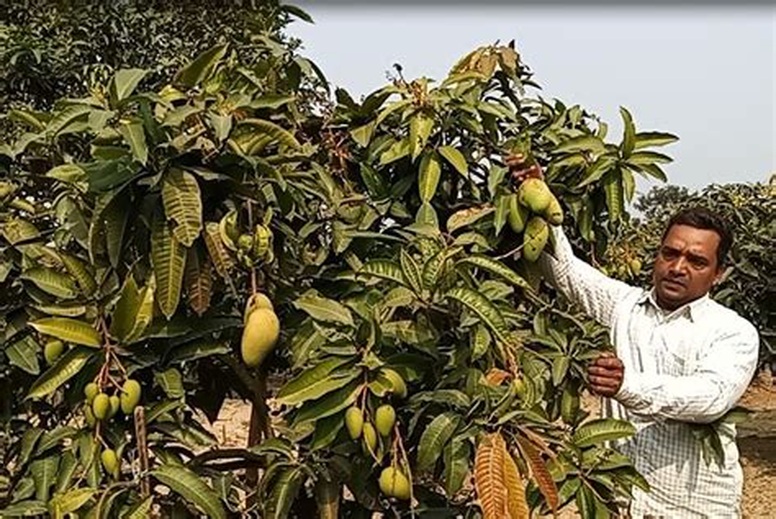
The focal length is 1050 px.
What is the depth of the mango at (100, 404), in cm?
156.2
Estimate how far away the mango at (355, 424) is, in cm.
144.3
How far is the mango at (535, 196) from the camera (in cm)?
191.6
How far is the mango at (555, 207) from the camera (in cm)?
194.9
